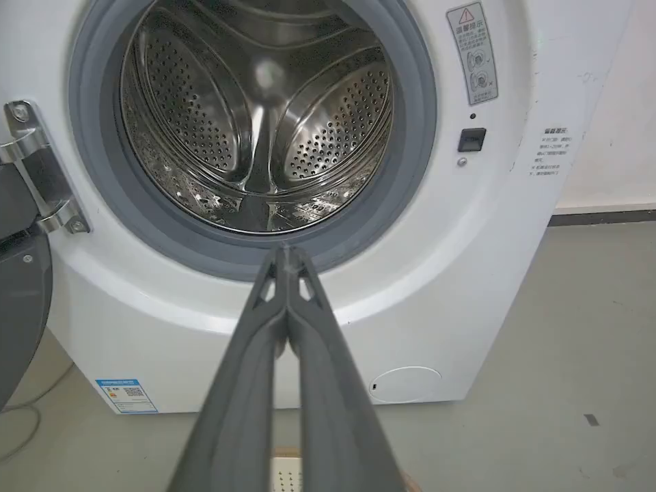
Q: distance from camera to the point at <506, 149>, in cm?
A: It's roughly 32.7 cm from the lens.
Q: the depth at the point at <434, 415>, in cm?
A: About 60.3 cm.
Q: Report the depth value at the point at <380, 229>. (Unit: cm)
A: 37.9 cm.
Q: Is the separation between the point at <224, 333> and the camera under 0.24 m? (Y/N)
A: N
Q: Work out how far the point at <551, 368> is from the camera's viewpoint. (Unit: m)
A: Approximately 0.679 m.
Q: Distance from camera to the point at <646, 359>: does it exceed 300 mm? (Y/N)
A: Y
